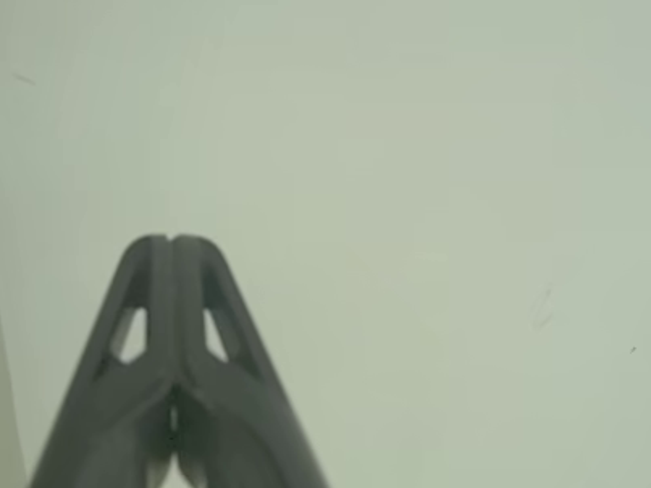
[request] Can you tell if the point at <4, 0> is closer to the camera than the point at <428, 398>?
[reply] Yes
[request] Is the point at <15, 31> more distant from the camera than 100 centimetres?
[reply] No
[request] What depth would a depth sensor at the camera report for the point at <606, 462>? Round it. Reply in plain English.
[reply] 77 centimetres from the camera.
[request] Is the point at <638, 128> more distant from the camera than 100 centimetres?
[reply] No
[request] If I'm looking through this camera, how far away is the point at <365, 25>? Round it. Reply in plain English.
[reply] Maybe 55 centimetres.
